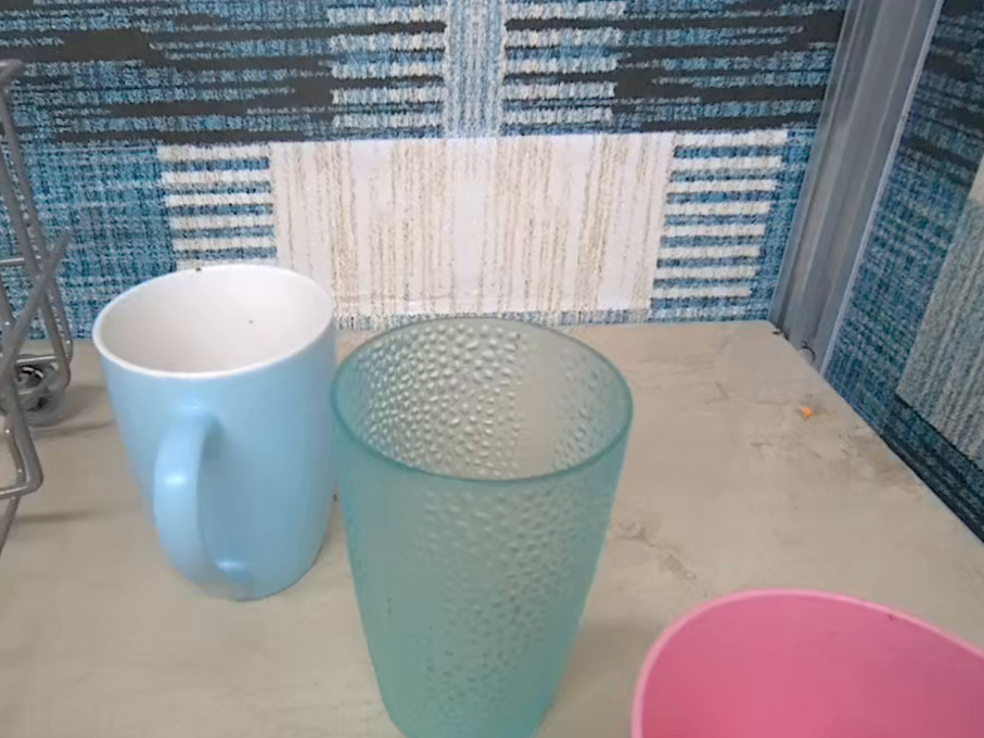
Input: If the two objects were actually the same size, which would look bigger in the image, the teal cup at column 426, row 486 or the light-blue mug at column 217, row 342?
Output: the teal cup
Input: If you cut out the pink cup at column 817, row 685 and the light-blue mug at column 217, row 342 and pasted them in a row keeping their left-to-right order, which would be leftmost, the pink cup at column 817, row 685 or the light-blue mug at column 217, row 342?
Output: the light-blue mug
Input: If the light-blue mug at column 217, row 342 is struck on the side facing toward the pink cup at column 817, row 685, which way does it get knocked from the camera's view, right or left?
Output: left
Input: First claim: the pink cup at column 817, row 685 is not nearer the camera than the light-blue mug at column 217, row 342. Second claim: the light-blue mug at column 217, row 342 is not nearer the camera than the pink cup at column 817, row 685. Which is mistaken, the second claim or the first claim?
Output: the first claim
